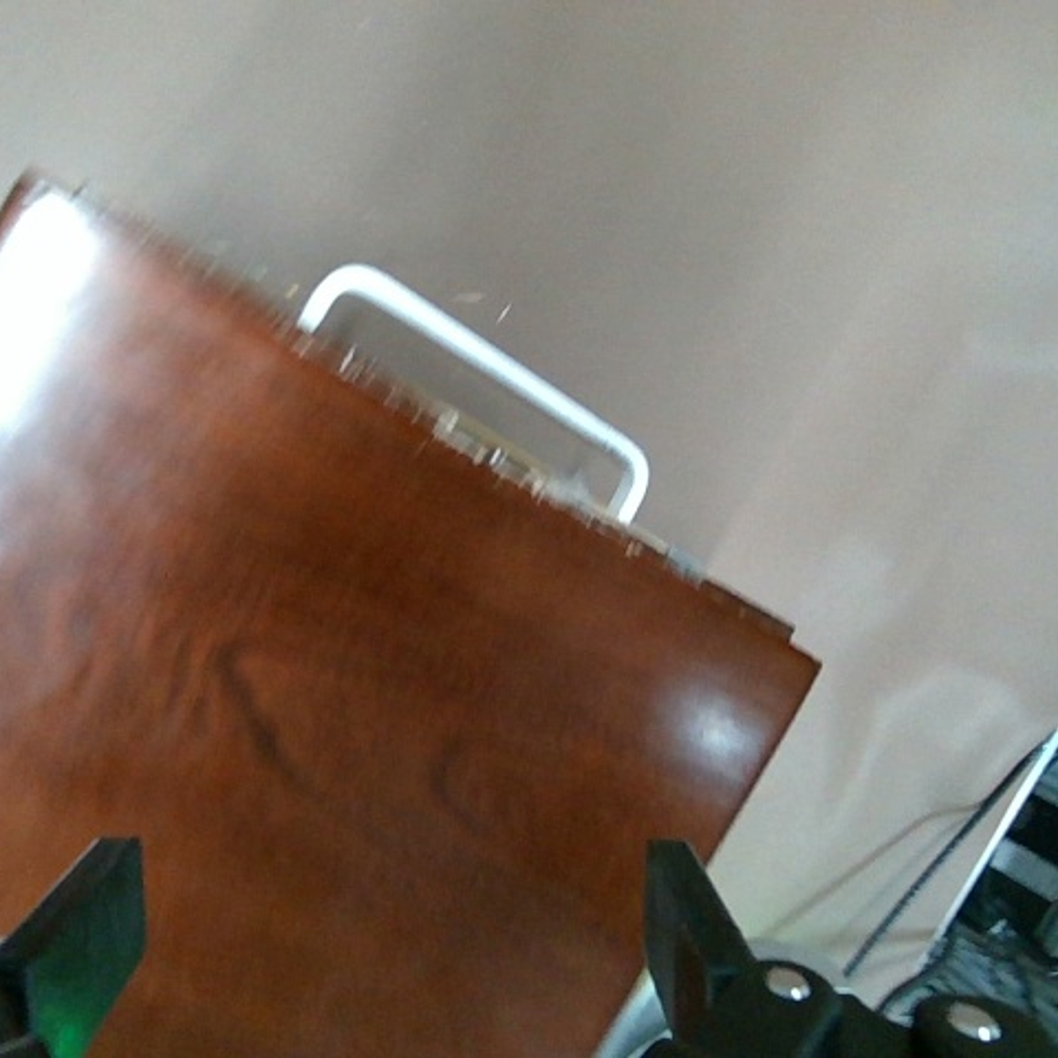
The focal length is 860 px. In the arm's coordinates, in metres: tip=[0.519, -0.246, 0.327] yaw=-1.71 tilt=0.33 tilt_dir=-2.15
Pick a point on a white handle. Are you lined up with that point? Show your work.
White handle: at (351, 281)
Going straight down, the gripper lands at: (300, 640)
Error right in the picture ~ 0.042 m
Error up in the picture ~ 0.122 m
Picture right, in the arm's axes = (cos(yaw), sin(yaw)) = (cos(-1.71), sin(-1.71)) = (-0.139, -0.990)
Picture up, in the arm's axes = (-sin(yaw), cos(yaw)) = (0.990, -0.139)
Move = error right * picture right + error up * picture up = 0.042 * (-0.139, -0.990) + 0.122 * (0.990, -0.139) = (0.115, -0.059) m
New position = tip + move = (0.519, -0.246) + (0.115, -0.059) = (0.634, -0.305) m
Length of the move = sqrt(0.115**2 + (-0.059)**2) = 0.129 m
Lined up (within 0.02 m)? 0.129 >= 0.02, so no
